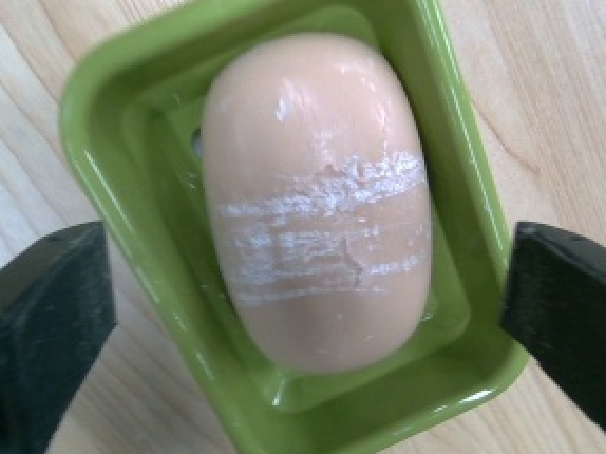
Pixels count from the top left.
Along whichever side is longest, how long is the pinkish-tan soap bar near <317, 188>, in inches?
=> The object referred to as the pinkish-tan soap bar near <317, 188> is roughly 3.5 in long.
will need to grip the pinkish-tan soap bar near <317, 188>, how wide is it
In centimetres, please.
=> The estimated width of the pinkish-tan soap bar near <317, 188> is 5.4 cm.
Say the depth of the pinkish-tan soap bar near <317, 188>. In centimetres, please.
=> In camera coordinates, the pinkish-tan soap bar near <317, 188> has a depth of 10.8 cm.
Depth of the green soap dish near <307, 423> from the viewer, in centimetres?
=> The green soap dish near <307, 423> has a depth from the camera of 14.7 cm.
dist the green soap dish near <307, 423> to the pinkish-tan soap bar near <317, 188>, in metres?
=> The distance from the green soap dish near <307, 423> to the pinkish-tan soap bar near <317, 188> is 0.081 m.
